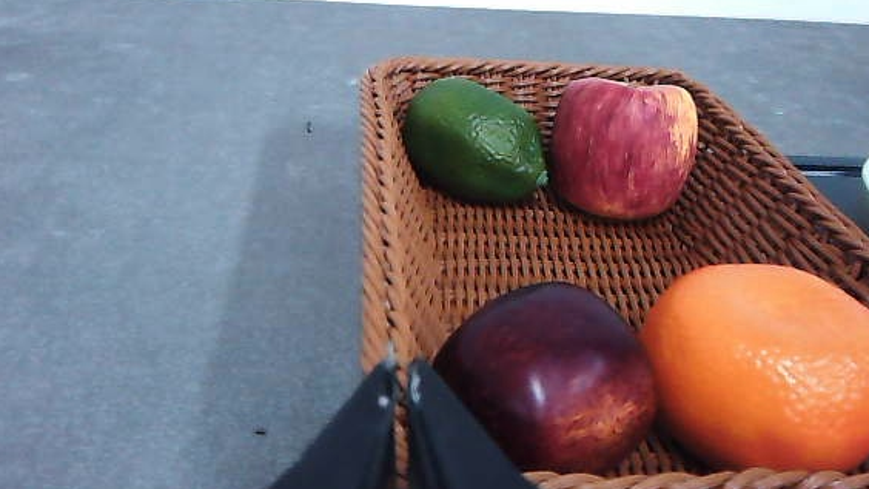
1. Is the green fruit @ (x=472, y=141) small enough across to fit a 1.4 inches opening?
No
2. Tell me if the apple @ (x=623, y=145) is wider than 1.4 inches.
Yes
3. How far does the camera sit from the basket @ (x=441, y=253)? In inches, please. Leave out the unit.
13.2
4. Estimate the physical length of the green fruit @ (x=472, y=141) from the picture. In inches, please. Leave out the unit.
3.2
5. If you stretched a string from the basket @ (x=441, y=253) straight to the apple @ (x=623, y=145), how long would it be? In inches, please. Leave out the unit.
3.9
